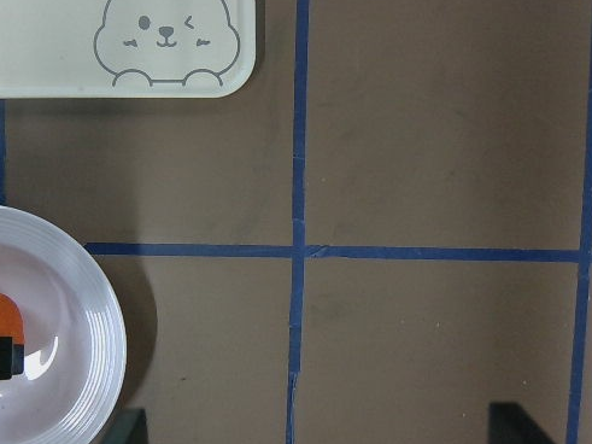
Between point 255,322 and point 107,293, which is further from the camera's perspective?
point 255,322

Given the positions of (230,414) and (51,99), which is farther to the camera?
(230,414)

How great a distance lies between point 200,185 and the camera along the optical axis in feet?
1.487

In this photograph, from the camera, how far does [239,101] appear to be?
0.448 metres

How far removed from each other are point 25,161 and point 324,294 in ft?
0.877

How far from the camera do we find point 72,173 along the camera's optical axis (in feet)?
1.472

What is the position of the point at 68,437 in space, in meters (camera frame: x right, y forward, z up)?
(-0.183, 0.445, -0.173)

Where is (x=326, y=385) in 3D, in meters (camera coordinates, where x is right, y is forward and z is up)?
(0.025, 0.473, -0.137)

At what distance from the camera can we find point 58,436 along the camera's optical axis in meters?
0.446

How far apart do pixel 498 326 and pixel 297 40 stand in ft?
0.940

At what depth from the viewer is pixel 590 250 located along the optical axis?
47.1 centimetres

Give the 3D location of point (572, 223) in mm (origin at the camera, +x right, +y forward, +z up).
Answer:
(226, 468, -1)

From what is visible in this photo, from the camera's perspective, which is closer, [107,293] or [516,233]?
[107,293]

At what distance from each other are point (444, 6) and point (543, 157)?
0.145m

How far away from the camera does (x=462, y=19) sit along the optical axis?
0.449 meters

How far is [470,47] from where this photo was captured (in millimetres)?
452

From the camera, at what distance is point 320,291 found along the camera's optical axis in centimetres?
46.5

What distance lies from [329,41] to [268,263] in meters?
0.185

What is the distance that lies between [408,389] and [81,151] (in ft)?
1.094

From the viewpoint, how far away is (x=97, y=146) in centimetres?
44.7

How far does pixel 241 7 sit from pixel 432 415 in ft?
1.212
